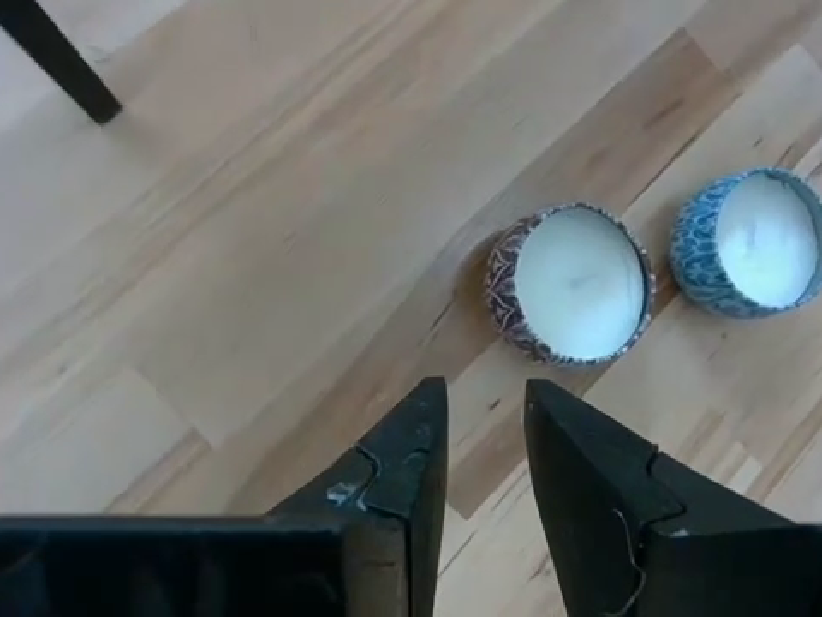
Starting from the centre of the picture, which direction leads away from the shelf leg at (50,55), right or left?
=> right
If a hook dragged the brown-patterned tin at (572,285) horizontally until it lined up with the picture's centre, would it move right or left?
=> left
